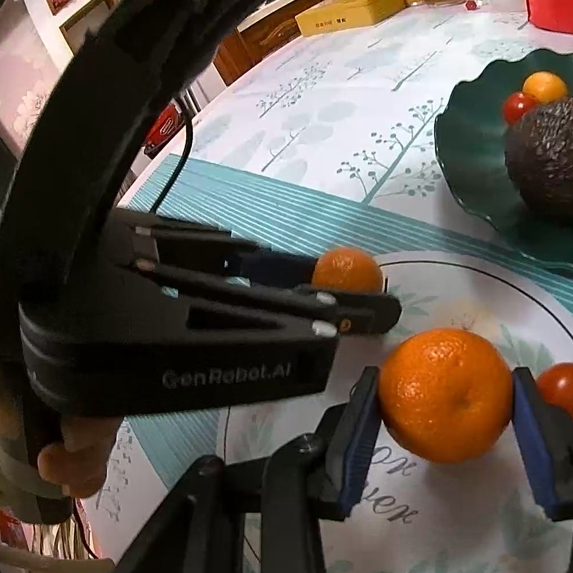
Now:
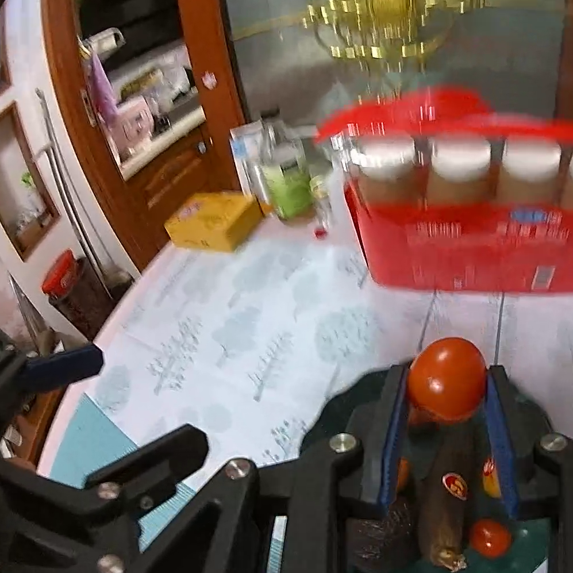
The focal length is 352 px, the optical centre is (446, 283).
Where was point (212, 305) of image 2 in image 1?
[347, 51]
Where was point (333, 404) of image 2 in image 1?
[498, 64]
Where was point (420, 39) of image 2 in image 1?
out of view
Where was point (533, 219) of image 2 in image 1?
out of view
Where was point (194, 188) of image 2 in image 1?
hidden
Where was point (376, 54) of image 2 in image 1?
out of view
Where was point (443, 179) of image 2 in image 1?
out of view
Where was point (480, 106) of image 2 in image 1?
out of view
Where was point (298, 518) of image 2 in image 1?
on the gripper
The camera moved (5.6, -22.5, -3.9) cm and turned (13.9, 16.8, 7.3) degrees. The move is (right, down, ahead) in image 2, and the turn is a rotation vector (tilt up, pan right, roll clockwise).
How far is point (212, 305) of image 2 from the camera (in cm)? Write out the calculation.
In image 1: (347, 51)
Lens distortion: too large to triangulate
Depth ≈ 42.7 cm
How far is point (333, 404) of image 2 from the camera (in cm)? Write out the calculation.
In image 1: (498, 64)
Lens distortion: too large to triangulate
Depth ≈ 31.1 cm
